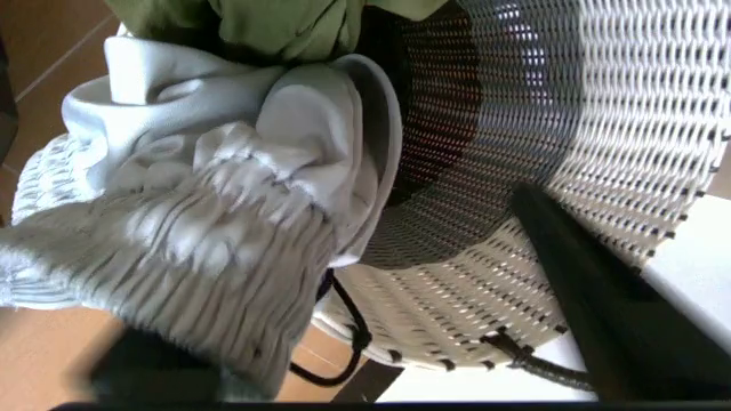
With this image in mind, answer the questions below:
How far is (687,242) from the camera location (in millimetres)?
649

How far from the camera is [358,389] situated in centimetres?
83.4

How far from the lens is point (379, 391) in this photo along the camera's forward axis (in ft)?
2.66

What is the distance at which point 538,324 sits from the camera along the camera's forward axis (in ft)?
1.01

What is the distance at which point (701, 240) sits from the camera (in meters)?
0.64
